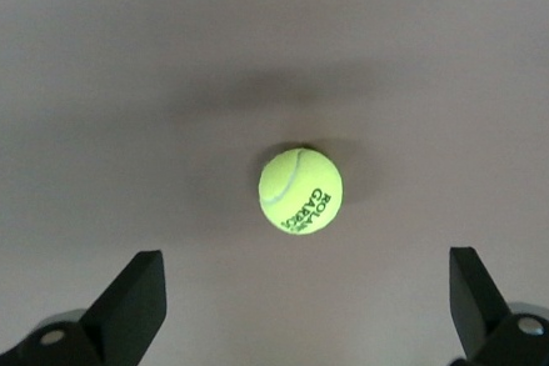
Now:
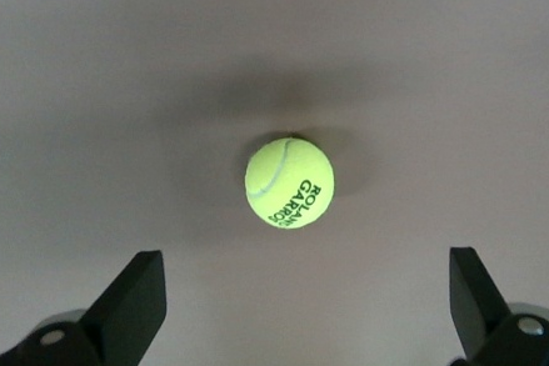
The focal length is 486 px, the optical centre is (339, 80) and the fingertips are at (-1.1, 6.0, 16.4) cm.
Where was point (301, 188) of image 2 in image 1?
[312, 196]
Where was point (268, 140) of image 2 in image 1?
[281, 150]
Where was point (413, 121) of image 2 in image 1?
[418, 132]
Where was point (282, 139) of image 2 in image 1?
[294, 149]
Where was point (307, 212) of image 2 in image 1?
[317, 219]
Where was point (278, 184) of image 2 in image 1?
[291, 192]
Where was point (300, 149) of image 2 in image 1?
[312, 159]
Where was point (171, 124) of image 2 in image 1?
[187, 131]
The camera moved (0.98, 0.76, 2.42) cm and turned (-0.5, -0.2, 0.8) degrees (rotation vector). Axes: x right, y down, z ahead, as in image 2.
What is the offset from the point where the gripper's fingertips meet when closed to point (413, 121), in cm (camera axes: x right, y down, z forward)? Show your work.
In image 1: (418, 132)
Lens distortion: small
Without the rotation = (418, 132) rotated by (0.5, 0.2, -0.8) degrees = (420, 127)
Parallax in x = 420 - 413 = 7 px, too small to triangulate
Estimated depth: about 38.5 cm
Right of the camera = (x - centre x) * depth / focal length = (413 - 339) * 38.5 / 486 = 5.9 cm
Down from the camera = (y - centre y) * depth / focal length = (121 - 80) * 38.5 / 486 = 3.2 cm
Offset = (right, down, depth) - fingertips = (5.9, 3.2, 38.5) - (-1.1, 6.0, 16.4) = (7.0, -2.8, 22.1) cm
Between the fingers? no
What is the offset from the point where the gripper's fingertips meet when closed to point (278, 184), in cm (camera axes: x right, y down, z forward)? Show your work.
In image 1: (291, 192)
Lens distortion: small, but the point shifts too little to triangulate reliably
Estimated depth: about 33.8 cm
Right of the camera = (x - centre x) * depth / focal length = (278 - 339) * 33.8 / 486 = -4.2 cm
Down from the camera = (y - centre y) * depth / focal length = (184 - 80) * 33.8 / 486 = 7.2 cm
Offset = (right, down, depth) - fingertips = (-4.2, 7.2, 33.8) - (-1.1, 6.0, 16.4) = (-3.1, 1.2, 17.4) cm
Between the fingers? no
